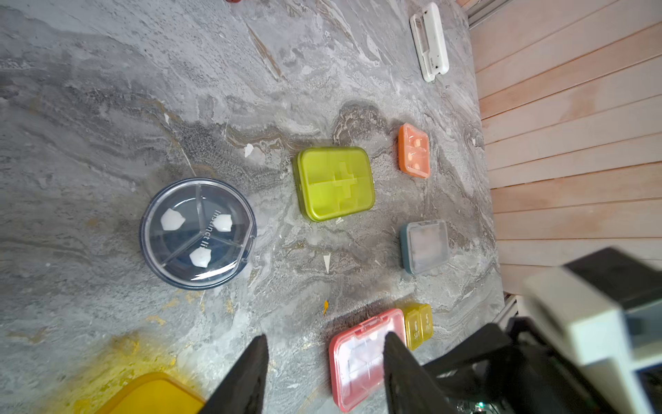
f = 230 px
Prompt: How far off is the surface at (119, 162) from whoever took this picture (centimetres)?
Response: Approximately 15.3cm.

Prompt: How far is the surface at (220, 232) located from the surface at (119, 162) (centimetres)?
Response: Approximately 7.6cm.

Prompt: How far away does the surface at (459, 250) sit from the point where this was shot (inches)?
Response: Approximately 17.6in.

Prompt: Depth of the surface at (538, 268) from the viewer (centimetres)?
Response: Approximately 60.3cm.

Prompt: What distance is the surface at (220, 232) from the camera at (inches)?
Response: Approximately 7.0in.

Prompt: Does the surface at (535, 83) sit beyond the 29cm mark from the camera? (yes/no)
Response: Yes.

